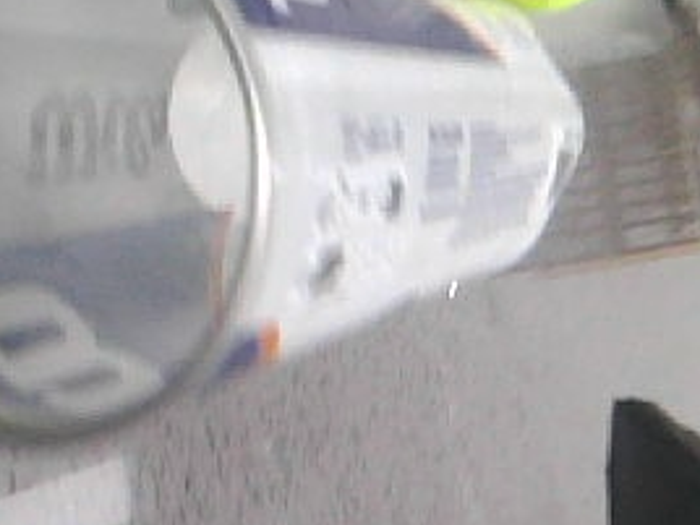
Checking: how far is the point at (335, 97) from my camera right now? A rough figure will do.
Looking through the camera, the point at (335, 97) is about 7 inches away.
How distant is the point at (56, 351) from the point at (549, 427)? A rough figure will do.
The real-world distance between the point at (549, 427) and the point at (56, 351) is approximately 14 inches.
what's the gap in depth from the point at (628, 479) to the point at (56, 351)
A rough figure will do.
Relative to the camera, the point at (56, 351) is deeper than the point at (628, 479) by 3 inches.
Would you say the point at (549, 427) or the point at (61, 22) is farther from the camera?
Of the pair the point at (549, 427) and the point at (61, 22), the one farther out is the point at (549, 427).
